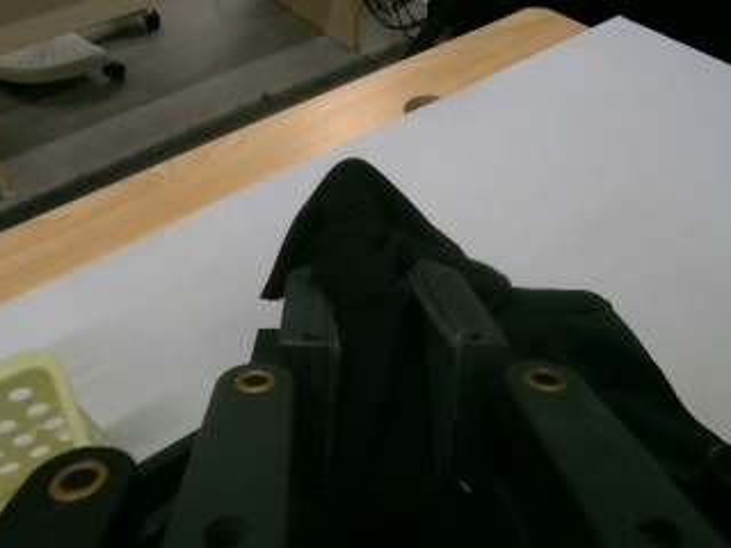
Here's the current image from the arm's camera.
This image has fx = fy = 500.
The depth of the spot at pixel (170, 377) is 28.7 cm.
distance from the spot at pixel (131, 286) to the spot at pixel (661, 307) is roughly 34.3 cm
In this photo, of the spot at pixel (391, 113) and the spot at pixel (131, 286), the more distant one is the spot at pixel (391, 113).
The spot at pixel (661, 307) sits 32.6 cm from the camera.
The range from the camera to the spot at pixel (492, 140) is 42.3 cm.
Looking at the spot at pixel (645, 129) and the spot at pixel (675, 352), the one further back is the spot at pixel (645, 129).
